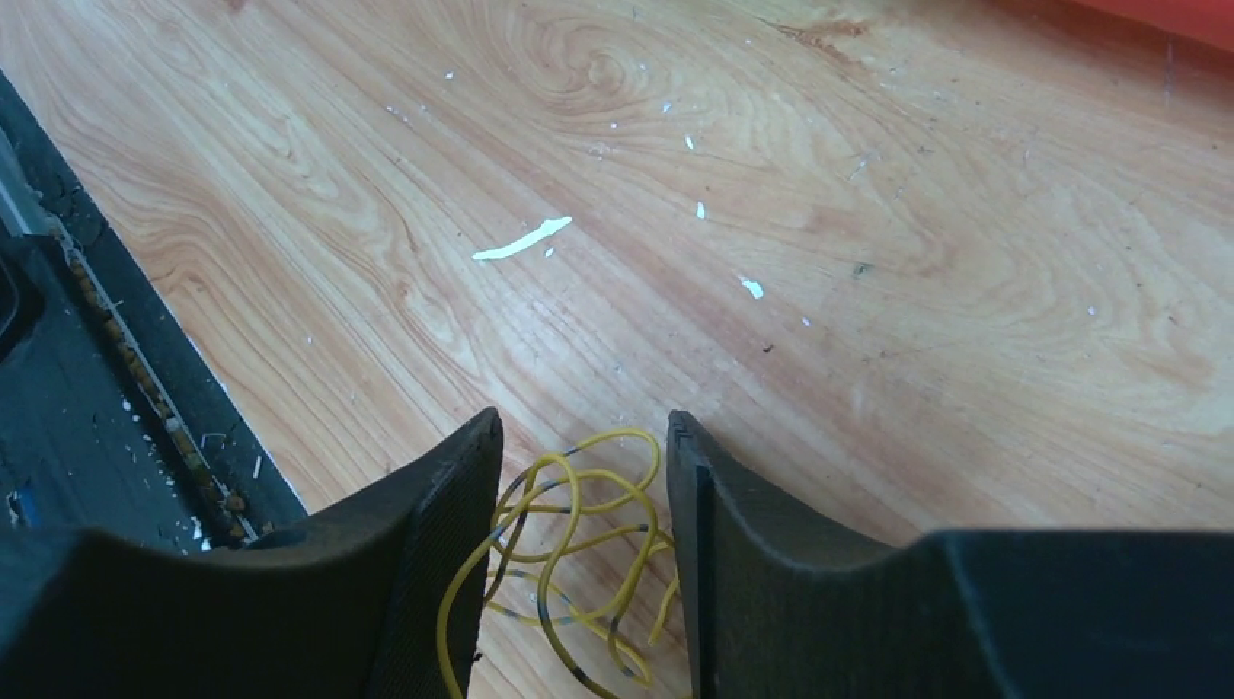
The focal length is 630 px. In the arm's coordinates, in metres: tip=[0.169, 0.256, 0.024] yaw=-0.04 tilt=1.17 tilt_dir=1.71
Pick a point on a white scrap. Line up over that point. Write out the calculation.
White scrap: pixel (555, 224)
Spot straight below the gripper: (611, 435)
Error right in the image ≈ -0.018 m
Error up in the image ≈ 0.062 m
Image right, in the arm's axes = (cos(yaw), sin(yaw)) = (cos(-0.04), sin(-0.04)) = (0.999, -0.040)
Image up, in the arm's axes = (-sin(yaw), cos(yaw)) = (0.040, 0.999)
Move = error right * image right + error up * image up = -0.018 * (0.999, -0.040) + 0.062 * (0.040, 0.999) = (-0.016, 0.063) m
New position = tip + move = (0.169, 0.256) + (-0.016, 0.063) = (0.153, 0.319) m
Length of the move = sqrt((-0.016)^2 + 0.063^2) = 0.065 m
Lined up to begin with (within 0.02 m)? 0.065 >= 0.02, so no
